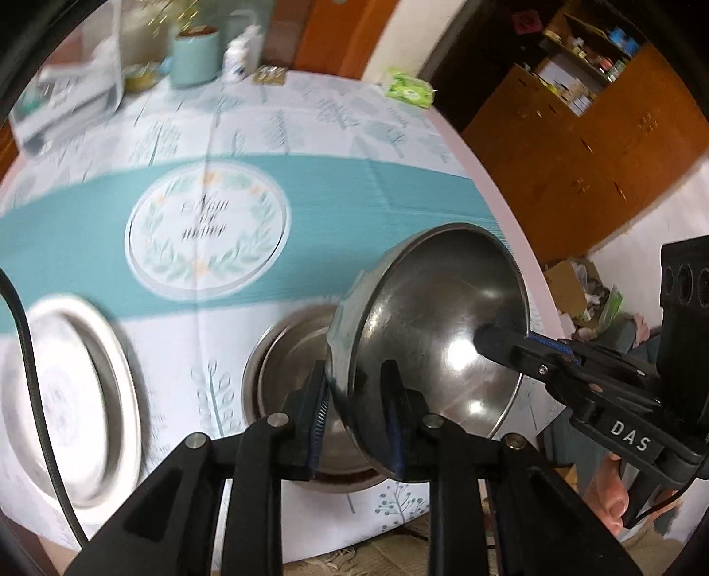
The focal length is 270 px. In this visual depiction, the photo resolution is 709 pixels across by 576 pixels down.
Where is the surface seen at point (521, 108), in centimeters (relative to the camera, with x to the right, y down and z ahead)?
(120.9, -137.4, 130.4)

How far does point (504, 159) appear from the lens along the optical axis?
62.31 inches

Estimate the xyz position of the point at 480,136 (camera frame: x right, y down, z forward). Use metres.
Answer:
(1.014, -1.303, 1.710)

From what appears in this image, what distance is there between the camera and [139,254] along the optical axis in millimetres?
228

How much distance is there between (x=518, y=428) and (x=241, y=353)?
0.369 metres

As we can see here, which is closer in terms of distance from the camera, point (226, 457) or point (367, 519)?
point (226, 457)

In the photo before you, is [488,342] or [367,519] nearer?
[488,342]

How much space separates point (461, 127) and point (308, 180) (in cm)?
286.0

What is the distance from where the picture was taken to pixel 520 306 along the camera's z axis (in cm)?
13.4

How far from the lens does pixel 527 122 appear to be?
1302mm

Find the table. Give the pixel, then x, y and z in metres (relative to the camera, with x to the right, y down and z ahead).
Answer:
(443, 146), at (0.209, -0.352, 0.528)

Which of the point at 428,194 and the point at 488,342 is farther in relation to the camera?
the point at 428,194

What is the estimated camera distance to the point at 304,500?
7.72 inches

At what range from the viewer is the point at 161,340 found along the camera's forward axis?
209 mm

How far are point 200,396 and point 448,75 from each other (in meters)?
3.513

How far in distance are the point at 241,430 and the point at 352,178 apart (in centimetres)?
35.1

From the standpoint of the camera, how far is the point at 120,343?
19.0 cm

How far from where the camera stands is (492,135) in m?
1.602
